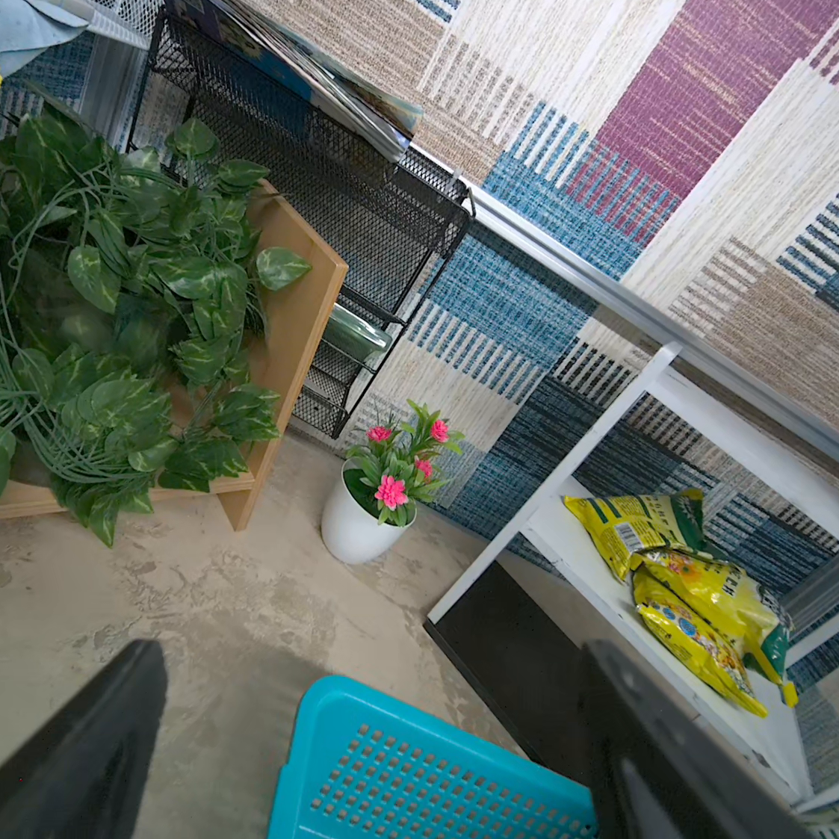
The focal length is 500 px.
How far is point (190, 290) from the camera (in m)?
0.344
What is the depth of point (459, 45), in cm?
55.9
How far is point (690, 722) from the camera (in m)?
0.074
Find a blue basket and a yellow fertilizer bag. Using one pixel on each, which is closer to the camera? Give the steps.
Blue basket: pixel (386, 774), depth ≈ 34.5 cm
Yellow fertilizer bag: pixel (630, 525), depth ≈ 51.8 cm
Depths: 34.5 < 51.8
Closer: blue basket
